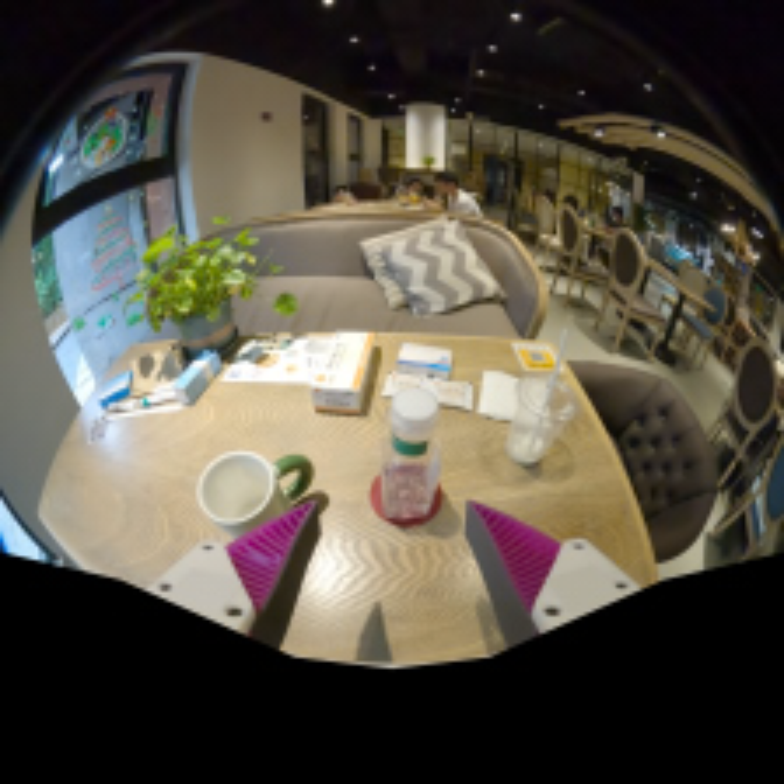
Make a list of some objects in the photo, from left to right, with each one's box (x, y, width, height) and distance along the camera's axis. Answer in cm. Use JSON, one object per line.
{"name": "green potted plant", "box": [126, 228, 172, 126], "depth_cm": 43.6}
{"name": "blue white small box", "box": [172, 360, 38, 46], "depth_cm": 47.3}
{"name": "white mug", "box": [196, 452, 119, 87], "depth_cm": 30.0}
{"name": "blue white small box", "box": [196, 350, 24, 32], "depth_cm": 51.0}
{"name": "gray sofa", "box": [234, 206, 316, 134], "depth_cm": 139.2}
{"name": "white cardboard box", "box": [312, 332, 62, 81], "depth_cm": 44.1}
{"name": "gray chevron pillow", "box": [382, 220, 122, 95], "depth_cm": 114.6}
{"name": "clear plastic bottle", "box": [382, 388, 59, 134], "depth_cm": 26.3}
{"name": "white cardboard box", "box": [396, 343, 56, 39], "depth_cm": 53.3}
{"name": "white napkin", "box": [480, 371, 38, 49], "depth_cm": 50.2}
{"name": "clear plastic cup", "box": [508, 374, 70, 92], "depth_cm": 33.7}
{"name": "yellow card", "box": [511, 343, 45, 28], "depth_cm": 60.1}

